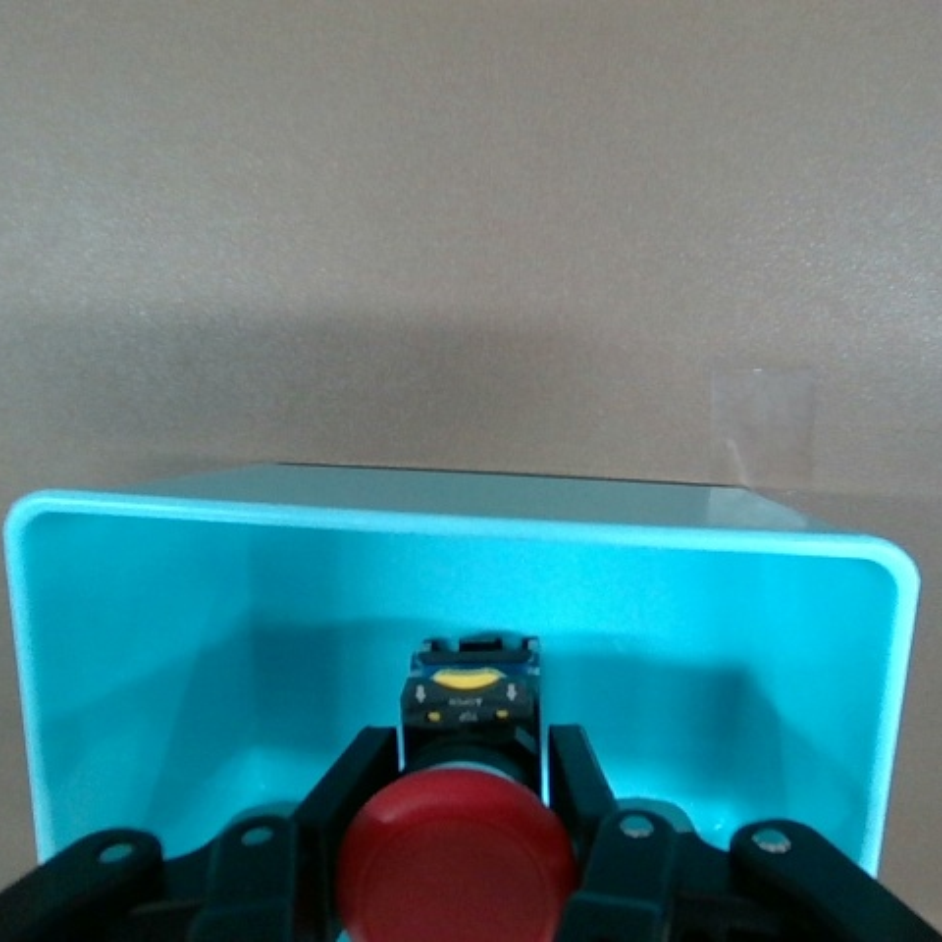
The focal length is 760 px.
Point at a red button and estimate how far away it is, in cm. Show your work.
Location: (456, 854)
Opposite edges: (340, 855), (572, 855)
Span in pixels = 572 - 340 = 232 px
Physical span ≈ 3.6 cm
Distance = focal length · physical span / span in pixels = 760 · 3.6 / 232 = 11.8 cm
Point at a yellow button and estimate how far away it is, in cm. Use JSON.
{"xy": [456, 678], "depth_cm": 15.1}
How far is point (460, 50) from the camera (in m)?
0.169
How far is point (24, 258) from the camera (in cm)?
18.6
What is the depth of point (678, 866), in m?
0.108
